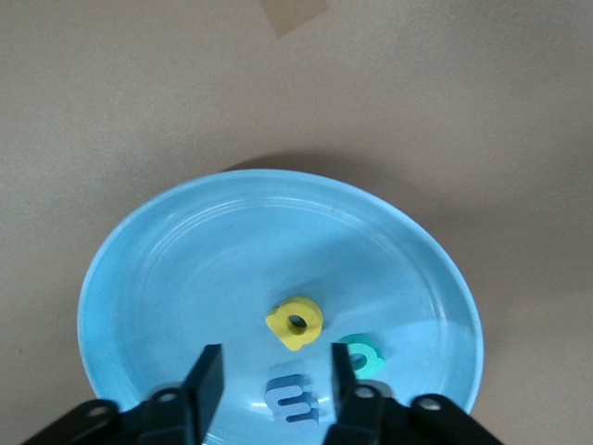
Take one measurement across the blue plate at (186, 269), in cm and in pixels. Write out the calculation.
Real size ~ 18.2 cm
Edge pixels: (78, 307), (475, 307)
Apparent size = 475 - 78 = 397 px
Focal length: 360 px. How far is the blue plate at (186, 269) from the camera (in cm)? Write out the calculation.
Depth = focal length * real size / apparent size = 360 * 18.2 / 397 = 16.5 cm
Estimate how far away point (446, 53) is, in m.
0.144
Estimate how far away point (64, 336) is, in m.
0.212
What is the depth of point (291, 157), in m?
0.164
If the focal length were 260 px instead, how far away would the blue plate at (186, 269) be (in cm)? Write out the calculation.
Depth = focal length * real size / apparent size = 260 * 18.2 / 397 = 11.9 cm
